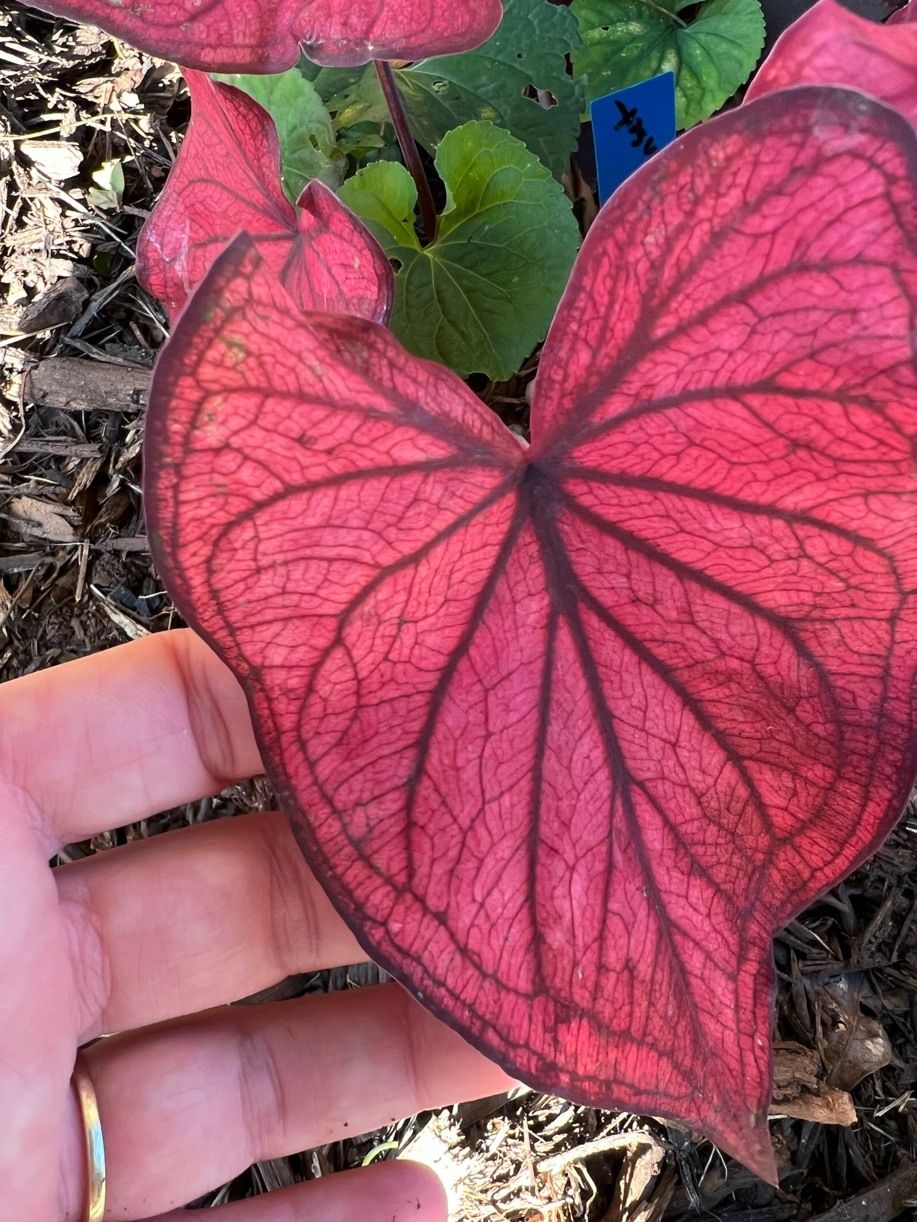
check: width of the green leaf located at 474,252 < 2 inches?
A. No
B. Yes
A. No
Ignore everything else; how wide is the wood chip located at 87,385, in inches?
0.6 inches
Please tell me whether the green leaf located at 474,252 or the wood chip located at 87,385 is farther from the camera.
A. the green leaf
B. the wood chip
B. the wood chip
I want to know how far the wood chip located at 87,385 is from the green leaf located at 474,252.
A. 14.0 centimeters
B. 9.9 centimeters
A. 14.0 centimeters
